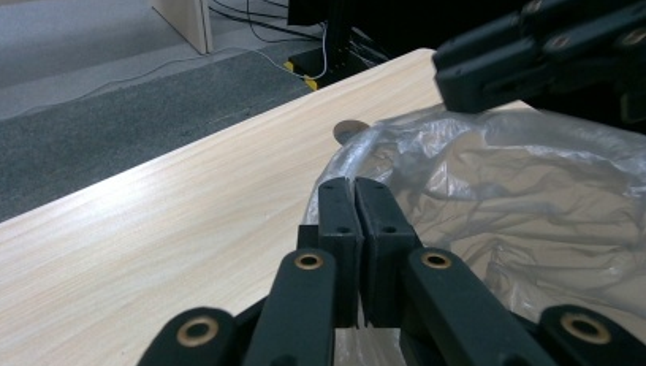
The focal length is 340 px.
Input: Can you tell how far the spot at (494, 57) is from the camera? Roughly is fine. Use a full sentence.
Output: The spot at (494, 57) appears at a camera distance of 144 mm.
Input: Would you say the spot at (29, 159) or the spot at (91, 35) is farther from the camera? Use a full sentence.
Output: Comparing the spot at (91, 35) and the spot at (29, 159), the more distant object is the spot at (91, 35).
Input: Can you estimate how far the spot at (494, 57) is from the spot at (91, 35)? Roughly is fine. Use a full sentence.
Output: Measured in 3D, the distance from the spot at (91, 35) to the spot at (494, 57) is 1901 mm.
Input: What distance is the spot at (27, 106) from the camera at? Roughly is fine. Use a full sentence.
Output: The spot at (27, 106) is at a depth of 1212 mm.
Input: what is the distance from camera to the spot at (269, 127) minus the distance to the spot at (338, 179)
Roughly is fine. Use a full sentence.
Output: The spot at (269, 127) sits deeper in the scene than the spot at (338, 179), by 261 mm.
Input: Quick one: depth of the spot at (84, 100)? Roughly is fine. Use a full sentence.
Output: The estimated depth of the spot at (84, 100) from the camera is 1272 mm.
